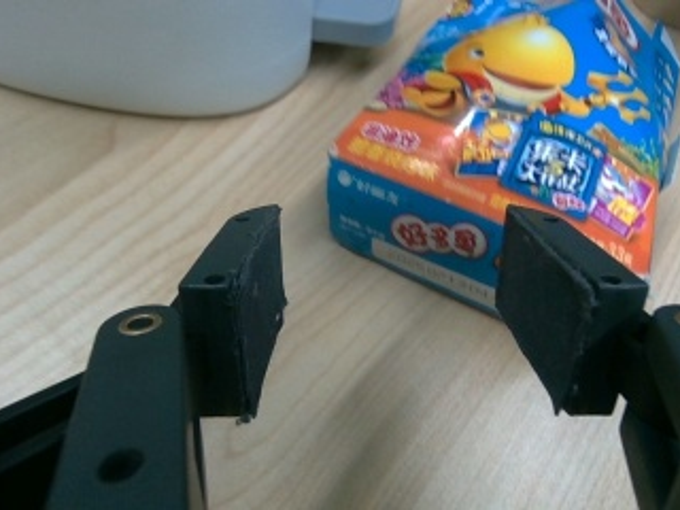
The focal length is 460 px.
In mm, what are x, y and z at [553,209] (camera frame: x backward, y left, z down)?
(-120, -57, -12)

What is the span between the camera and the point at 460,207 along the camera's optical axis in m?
0.123

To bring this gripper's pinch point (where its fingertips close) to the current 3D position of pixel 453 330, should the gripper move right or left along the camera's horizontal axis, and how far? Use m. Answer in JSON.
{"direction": "right", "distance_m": 0.022}

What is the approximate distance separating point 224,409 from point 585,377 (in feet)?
0.184

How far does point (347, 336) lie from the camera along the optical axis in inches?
5.82

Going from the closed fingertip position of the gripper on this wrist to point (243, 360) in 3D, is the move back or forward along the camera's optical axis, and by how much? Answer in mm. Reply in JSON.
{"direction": "back", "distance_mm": 40}

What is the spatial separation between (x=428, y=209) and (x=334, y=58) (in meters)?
0.128

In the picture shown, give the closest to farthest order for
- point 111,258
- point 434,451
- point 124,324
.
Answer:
point 124,324, point 434,451, point 111,258

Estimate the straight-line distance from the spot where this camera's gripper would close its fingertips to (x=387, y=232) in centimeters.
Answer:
3.4

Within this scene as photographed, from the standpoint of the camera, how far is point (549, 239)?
3.06 inches

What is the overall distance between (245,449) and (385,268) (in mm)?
73

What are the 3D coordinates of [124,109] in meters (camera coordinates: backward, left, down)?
(-0.191, 0.088, -0.059)

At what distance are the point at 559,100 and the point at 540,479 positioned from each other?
0.112 meters

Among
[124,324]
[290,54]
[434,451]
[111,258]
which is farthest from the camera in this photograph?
[290,54]

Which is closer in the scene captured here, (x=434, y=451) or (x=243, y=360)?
(x=243, y=360)

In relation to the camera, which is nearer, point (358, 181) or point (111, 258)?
point (358, 181)

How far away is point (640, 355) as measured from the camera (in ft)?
0.201

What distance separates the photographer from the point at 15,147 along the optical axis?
183 mm

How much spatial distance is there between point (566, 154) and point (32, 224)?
0.579 ft

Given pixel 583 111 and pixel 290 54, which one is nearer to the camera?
pixel 583 111

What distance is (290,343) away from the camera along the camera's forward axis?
0.479 ft

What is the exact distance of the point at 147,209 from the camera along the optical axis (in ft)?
0.560

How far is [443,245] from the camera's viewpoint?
13.6 centimetres

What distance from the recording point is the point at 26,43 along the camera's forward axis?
172 millimetres

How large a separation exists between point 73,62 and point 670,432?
0.207 meters

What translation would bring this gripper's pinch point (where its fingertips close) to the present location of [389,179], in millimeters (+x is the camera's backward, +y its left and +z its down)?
(-19, 1, -23)

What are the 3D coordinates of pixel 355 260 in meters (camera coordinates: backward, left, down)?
(-0.164, -0.006, 0.002)
